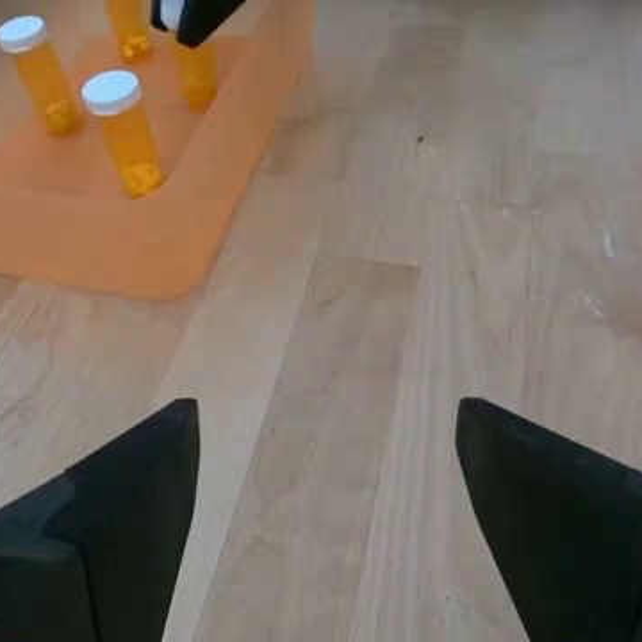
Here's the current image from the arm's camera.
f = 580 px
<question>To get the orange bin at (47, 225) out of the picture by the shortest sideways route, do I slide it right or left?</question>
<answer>Left.</answer>
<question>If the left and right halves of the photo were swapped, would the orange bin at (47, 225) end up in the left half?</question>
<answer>No.</answer>
